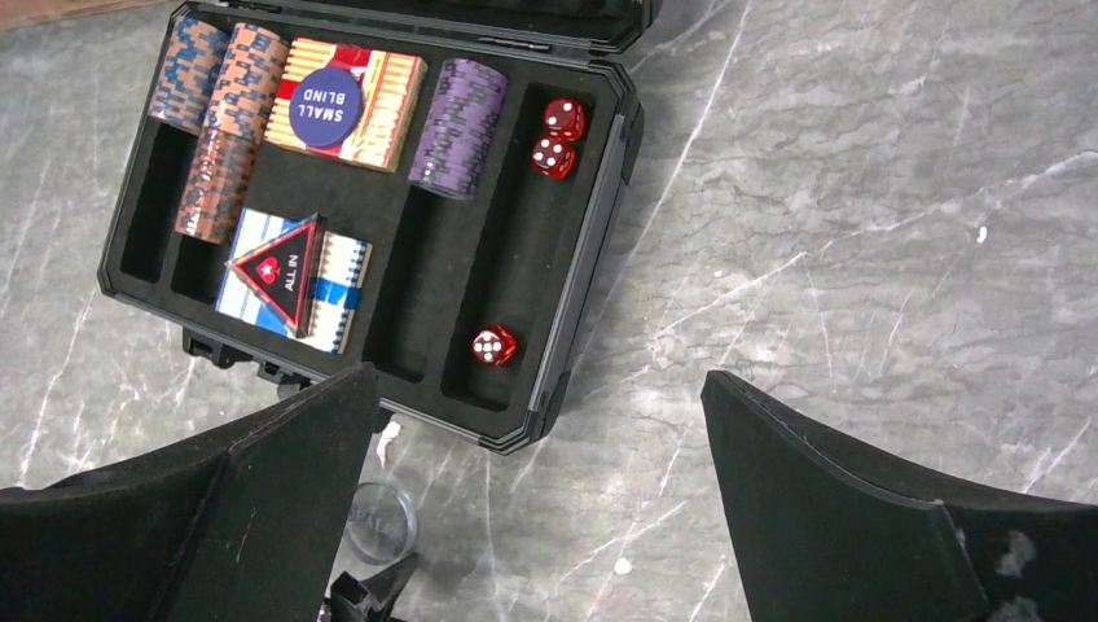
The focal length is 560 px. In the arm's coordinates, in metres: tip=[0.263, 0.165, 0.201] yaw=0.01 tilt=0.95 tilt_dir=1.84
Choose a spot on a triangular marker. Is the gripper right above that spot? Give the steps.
Triangular marker: at (276, 268)
Where the gripper would land: (661, 350)
Error right in the image ≈ -0.202 m
Error up in the image ≈ 0.047 m
Image right, in the arm's axes = (cos(yaw), sin(yaw)) = (cos(0.01), sin(0.01)) = (1.000, 0.010)
Image up, in the arm's axes = (-sin(yaw), cos(yaw)) = (-0.010, 1.000)
Move = error right × image right + error up × image up = -0.202 × (1.000, 0.010) + 0.047 × (-0.010, 1.000) = (-0.202, 0.045) m
Target = tip + move = (0.263, 0.165) + (-0.202, 0.045) = (0.061, 0.210) m
Length of the move = √((-0.202)² + 0.045²) = 0.207 m
Lined up (within 0.02 m)? 0.207 ≥ 0.02, so no
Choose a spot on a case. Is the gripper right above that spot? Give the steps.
Case: at (482, 262)
Where the gripper would land: (661, 350)
Error right in the image ≈ -0.088 m
Error up in the image ≈ 0.049 m
Image right, in the arm's axes = (cos(yaw), sin(yaw)) = (cos(0.01), sin(0.01)) = (1.000, 0.010)
Image up, in the arm's axes = (-sin(yaw), cos(yaw)) = (-0.010, 1.000)
Move = error right × image right + error up × image up = -0.088 × (1.000, 0.010) + 0.049 × (-0.010, 1.000) = (-0.088, 0.048) m
Target = tip + move = (0.263, 0.165) + (-0.088, 0.048) = (0.175, 0.213) m
Length of the move = √((-0.088)² + 0.048²) = 0.100 m
Lined up (within 0.02 m)? 0.100 ≥ 0.02, so no
